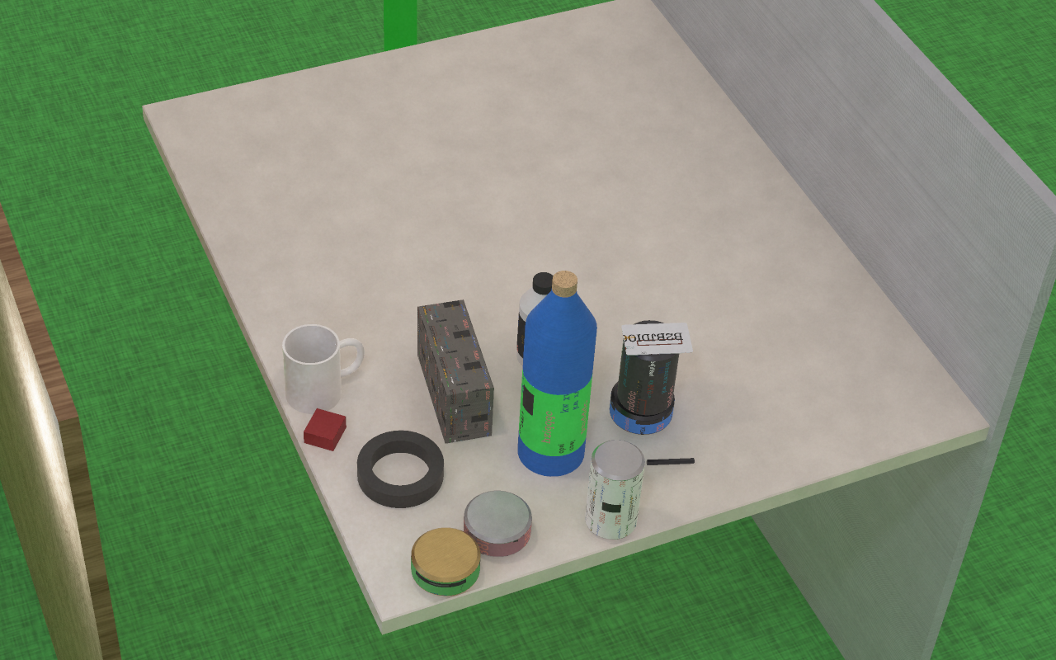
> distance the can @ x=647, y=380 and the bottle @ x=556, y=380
0.16 m
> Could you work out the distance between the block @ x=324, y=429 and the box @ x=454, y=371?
0.19 m
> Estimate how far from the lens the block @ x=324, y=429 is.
2.51 m
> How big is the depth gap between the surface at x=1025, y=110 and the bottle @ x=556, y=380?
1.91 m
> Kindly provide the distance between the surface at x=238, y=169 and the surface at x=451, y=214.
0.33 m
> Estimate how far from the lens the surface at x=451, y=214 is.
2.85 m
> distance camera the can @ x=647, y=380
2.48 m
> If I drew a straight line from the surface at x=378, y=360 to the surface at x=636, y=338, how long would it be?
0.38 m
